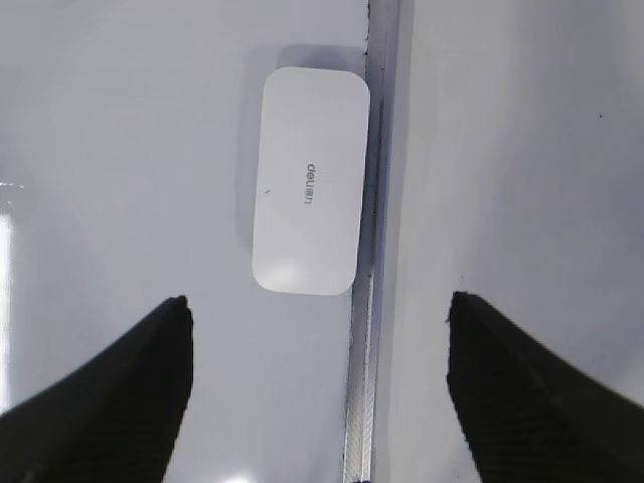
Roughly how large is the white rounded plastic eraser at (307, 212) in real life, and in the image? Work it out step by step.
Real size ≈ 12.9 cm
Opposite edges: (302, 292), (318, 70)
Size in pixels = √((318 − 302)² + (292 − 70)²) = 223 px
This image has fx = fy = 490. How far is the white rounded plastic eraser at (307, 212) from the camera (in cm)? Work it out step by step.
Distance = focal length × real size ÷ size in pixels = 490 × 12.9 ÷ 223 = 28.3 cm
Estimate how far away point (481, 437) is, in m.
0.102
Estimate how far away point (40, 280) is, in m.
0.318
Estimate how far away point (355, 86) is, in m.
0.281
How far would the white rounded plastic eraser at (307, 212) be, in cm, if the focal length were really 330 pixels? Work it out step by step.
Distance = focal length × real size ÷ size in pixels = 330 × 12.9 ÷ 223 = 19.1 cm
